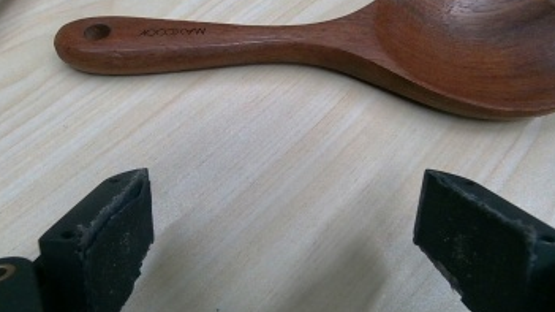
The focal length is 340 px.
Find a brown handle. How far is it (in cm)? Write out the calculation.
Location: (106, 45)
Endpoints: (56, 45), (312, 45)
Size in pixels = 312 - 56 = 256 px
Physical size ≈ 10.1 cm
Distance = focal length × physical size / size in pixels = 340 × 10.1 / 256 = 13.4 cm
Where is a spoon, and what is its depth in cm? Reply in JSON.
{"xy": [471, 43], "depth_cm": 15.0}
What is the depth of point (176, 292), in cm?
10.8
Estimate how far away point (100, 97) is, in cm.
13.7
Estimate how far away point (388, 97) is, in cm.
14.3
